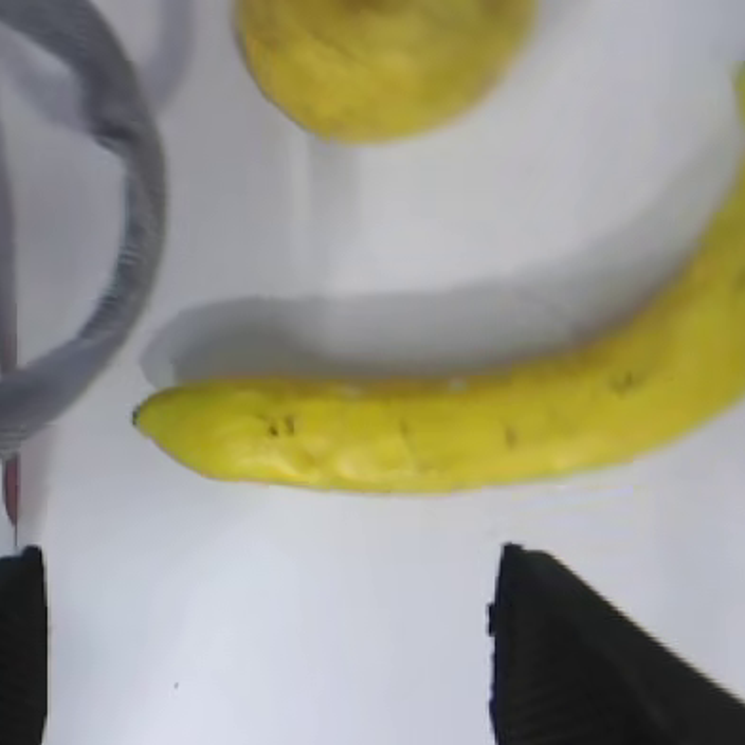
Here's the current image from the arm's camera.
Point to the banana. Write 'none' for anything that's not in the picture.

(497,410)

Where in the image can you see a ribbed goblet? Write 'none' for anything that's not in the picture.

none

